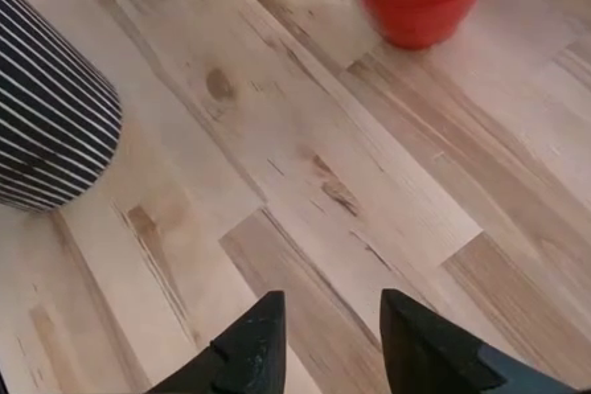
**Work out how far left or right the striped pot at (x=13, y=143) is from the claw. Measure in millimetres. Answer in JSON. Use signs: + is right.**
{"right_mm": -180}

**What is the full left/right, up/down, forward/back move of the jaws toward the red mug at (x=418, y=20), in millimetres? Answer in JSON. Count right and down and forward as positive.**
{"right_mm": 64, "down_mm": -87, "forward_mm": 192}

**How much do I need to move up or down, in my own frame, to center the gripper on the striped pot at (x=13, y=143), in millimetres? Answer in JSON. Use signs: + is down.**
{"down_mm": -18}

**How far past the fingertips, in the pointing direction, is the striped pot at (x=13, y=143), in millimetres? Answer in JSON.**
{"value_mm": 163}

